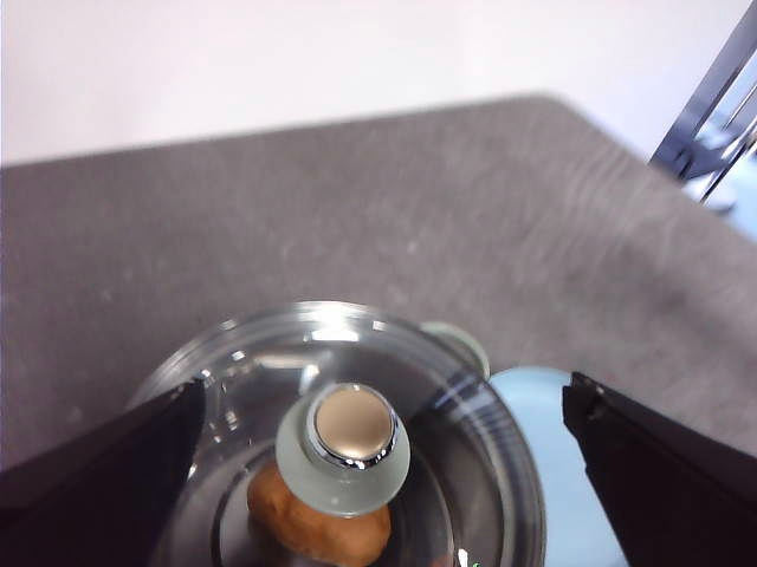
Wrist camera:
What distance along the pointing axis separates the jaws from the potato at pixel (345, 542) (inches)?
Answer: 4.9 in
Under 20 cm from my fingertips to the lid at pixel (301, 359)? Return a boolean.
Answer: false
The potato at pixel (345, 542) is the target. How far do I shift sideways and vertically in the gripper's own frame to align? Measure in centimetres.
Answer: left: 2.4 cm / down: 17.9 cm
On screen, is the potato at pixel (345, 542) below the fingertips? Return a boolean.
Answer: true
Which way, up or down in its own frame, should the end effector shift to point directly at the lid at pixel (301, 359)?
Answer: down
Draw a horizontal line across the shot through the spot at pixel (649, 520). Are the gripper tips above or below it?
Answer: above
